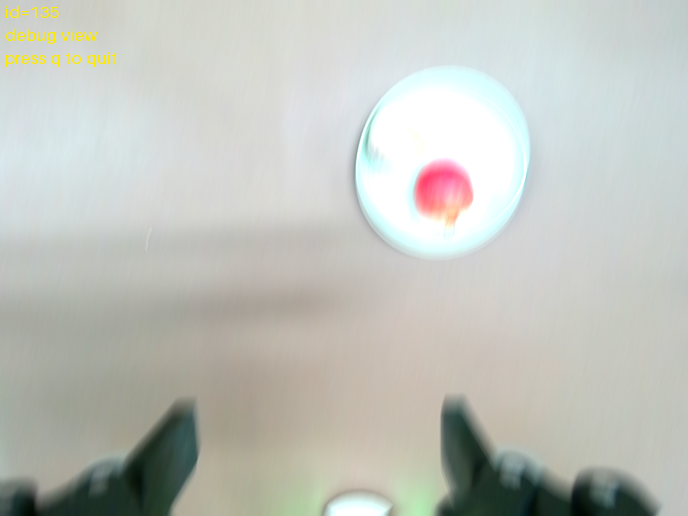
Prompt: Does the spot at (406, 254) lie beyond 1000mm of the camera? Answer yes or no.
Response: no

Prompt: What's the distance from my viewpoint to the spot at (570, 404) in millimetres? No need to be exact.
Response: about 636mm

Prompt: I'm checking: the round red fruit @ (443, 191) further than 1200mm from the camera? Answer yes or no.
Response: no

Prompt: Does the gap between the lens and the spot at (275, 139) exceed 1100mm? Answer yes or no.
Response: no

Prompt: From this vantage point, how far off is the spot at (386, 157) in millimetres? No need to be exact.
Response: about 528mm

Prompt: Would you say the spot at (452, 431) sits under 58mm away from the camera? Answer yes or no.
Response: no

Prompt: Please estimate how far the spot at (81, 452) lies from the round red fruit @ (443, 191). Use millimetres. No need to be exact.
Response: about 726mm

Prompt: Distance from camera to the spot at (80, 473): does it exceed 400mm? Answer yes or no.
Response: yes

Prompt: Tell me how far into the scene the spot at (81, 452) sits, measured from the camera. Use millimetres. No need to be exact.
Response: about 698mm

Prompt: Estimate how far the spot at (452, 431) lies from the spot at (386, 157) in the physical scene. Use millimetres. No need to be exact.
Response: about 438mm

